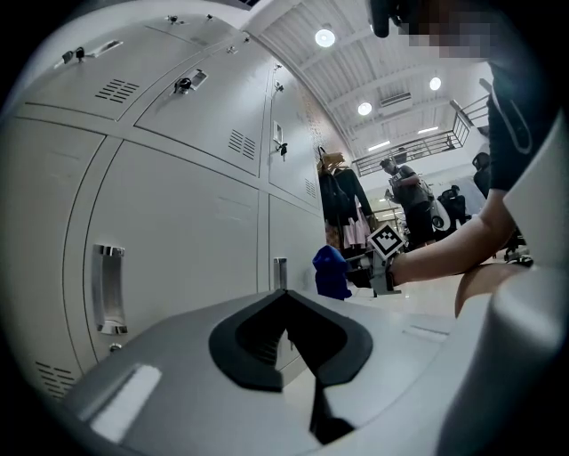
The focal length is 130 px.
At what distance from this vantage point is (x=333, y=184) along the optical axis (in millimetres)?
1282

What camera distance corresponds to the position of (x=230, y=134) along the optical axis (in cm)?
25.4

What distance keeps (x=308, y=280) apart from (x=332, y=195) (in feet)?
3.581

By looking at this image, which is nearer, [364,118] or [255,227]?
[255,227]

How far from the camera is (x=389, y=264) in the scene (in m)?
0.246

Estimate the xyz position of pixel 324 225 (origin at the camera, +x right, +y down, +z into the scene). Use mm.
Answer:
(153, -6, 509)

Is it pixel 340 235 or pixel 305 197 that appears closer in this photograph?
pixel 305 197

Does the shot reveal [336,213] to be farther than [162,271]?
Yes

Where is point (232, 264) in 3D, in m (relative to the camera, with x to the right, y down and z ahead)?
(-0.087, 0.062, 0.211)

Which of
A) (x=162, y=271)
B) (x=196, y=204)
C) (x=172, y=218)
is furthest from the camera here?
(x=196, y=204)

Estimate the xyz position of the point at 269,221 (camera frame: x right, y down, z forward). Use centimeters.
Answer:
(-3.3, -1.3, 29.6)

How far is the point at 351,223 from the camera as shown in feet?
5.622

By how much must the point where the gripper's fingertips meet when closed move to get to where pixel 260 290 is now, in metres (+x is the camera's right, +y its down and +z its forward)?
(-0.055, 0.068, 0.130)

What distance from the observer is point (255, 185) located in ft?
0.930

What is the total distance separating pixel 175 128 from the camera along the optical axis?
0.533 ft

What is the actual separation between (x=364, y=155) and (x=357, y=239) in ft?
14.600

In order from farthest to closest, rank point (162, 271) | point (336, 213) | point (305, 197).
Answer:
point (336, 213)
point (305, 197)
point (162, 271)

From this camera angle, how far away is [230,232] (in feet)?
0.723

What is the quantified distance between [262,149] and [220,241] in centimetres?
26.7

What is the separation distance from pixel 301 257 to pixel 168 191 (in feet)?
1.068

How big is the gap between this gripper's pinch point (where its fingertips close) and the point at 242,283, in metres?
0.141

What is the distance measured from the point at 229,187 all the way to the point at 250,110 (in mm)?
284

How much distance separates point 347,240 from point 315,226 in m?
1.489

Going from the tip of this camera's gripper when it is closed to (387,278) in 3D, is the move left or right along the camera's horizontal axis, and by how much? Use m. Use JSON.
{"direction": "right", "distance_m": 0.227}

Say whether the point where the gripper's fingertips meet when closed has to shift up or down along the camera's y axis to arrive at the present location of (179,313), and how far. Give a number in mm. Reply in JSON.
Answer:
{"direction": "down", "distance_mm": 61}

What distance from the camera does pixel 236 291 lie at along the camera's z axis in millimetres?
205

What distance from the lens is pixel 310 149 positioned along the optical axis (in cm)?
59.2
